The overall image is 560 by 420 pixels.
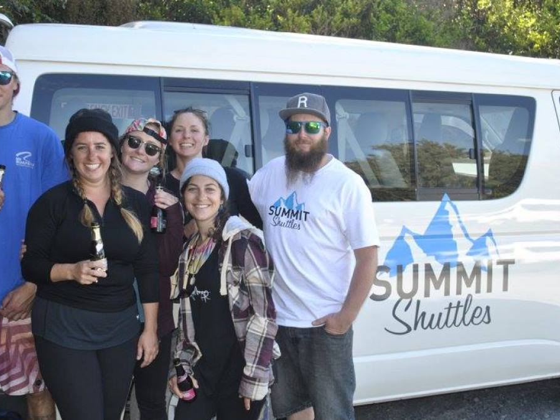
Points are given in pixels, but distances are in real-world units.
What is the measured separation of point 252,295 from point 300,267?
11.4 inches

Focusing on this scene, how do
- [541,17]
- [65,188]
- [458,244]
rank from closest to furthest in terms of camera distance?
[65,188] < [458,244] < [541,17]

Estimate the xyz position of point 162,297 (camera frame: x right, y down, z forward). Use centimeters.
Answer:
(-55, 41, 328)

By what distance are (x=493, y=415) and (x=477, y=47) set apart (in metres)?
9.51

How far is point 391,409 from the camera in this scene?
207 inches

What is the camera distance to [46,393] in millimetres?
3268

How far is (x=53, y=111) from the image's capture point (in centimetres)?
351

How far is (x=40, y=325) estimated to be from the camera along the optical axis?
113 inches

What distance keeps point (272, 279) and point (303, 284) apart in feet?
0.49

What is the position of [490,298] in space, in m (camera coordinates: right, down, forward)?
(1.31, 0.55, 4.39)

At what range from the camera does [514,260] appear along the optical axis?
445cm

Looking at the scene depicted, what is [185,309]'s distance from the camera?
10.3 ft

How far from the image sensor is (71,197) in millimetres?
2900

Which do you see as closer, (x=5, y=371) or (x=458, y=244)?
(x=5, y=371)

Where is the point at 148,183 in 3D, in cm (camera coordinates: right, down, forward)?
(-66, -13, 351)

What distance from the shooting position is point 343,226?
3.20 m

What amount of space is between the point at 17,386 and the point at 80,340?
55 cm

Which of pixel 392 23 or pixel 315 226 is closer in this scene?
pixel 315 226

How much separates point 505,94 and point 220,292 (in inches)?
101

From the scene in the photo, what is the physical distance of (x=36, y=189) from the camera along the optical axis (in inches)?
126

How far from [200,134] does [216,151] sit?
32 cm

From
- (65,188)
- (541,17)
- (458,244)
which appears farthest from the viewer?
(541,17)
